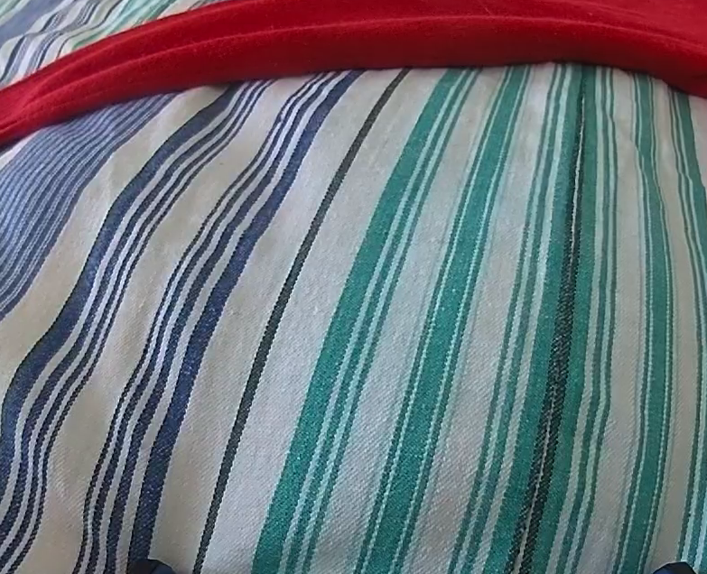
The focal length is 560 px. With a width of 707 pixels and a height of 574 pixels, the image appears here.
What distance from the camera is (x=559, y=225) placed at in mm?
134

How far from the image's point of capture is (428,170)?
0.148 meters

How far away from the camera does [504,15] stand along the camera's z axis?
0.616 ft

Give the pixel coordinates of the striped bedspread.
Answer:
[326,352]

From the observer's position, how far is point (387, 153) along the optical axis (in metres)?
0.154

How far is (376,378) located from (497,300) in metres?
0.033

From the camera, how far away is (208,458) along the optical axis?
0.328ft

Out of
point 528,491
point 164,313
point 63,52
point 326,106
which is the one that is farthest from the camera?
point 63,52

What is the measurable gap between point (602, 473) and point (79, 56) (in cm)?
25.5

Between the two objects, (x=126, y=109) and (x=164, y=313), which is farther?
(x=126, y=109)

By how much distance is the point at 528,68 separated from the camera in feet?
0.612

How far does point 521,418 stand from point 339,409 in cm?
3.5

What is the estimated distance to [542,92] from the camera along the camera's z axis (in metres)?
0.176

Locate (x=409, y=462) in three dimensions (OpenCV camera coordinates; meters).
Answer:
(0.010, 0.031, 0.096)

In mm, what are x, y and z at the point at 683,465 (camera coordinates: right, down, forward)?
(65, 32, 92)

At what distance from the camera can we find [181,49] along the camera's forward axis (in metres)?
0.186

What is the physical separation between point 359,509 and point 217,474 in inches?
1.09

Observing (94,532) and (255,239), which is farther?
(255,239)
